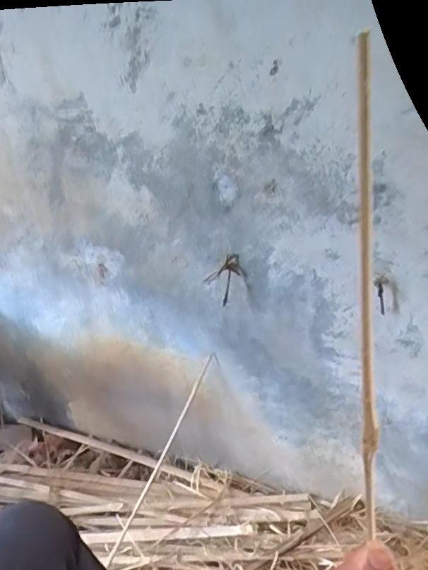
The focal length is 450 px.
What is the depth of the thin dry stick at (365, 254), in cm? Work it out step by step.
Edges: (365, 28), (372, 539)
Actual size ≈ 30.3 cm
Size in pixels = √((372 − 365)² + (539 − 28)²) = 511 px
Distance = focal length × actual size / size in pixels = 450 × 30.3 / 511 = 26.7 cm
